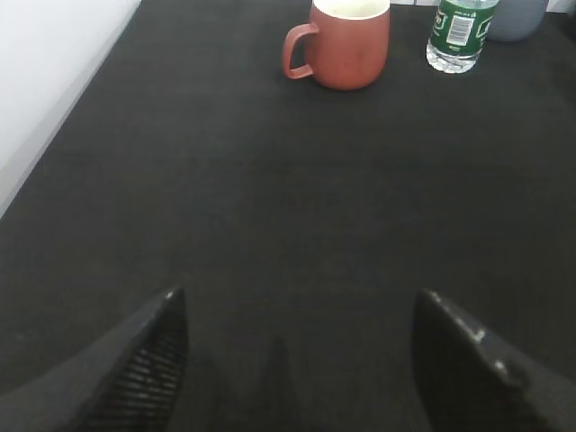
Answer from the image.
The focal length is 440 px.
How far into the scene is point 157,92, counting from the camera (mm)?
About 477mm from the camera.

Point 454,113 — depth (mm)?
452mm or so.

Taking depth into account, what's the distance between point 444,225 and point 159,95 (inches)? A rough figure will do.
~12in

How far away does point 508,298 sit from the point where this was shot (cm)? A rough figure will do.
That's 32cm.

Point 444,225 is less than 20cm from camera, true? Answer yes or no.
No

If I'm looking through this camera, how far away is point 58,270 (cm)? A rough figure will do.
Roughly 33cm.

